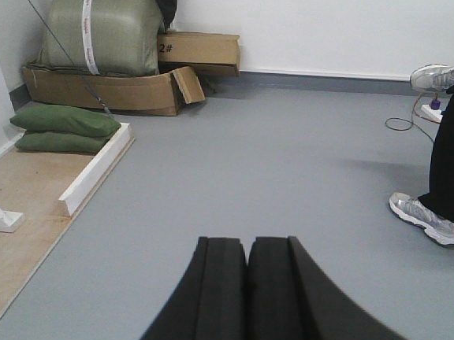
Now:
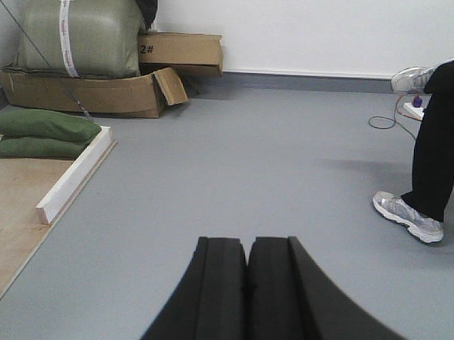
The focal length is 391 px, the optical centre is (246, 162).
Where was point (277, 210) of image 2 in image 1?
[293, 209]
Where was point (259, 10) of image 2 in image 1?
[278, 10]
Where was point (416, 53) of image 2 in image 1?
[435, 55]
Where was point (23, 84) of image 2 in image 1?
[46, 81]
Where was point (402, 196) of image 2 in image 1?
[419, 197]
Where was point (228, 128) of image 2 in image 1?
[244, 127]
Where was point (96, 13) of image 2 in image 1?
[118, 12]
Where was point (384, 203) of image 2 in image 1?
[400, 204]
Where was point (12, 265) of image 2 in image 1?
[34, 255]
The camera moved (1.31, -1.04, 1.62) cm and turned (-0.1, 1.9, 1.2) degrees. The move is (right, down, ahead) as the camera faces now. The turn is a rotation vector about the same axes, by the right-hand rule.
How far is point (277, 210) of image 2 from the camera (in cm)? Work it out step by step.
Match in image 1: (293, 209)
Lens distortion: small
Without the rotation = (293, 209) rotated by (0.1, -1.9, -1.2) degrees = (281, 207)
Disparity in x = 281 − 277 = 4 px, too small to triangulate
Estimated depth ≈ 159.0 cm
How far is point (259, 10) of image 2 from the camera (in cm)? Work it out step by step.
Match in image 1: (278, 10)
Lens distortion: small
Without the rotation = (278, 10) rotated by (0.1, -1.9, -1.2) degrees = (262, 9)
Disparity in x = 262 − 259 = 3 px, too small to triangulate
Estimated depth ≈ 246.6 cm
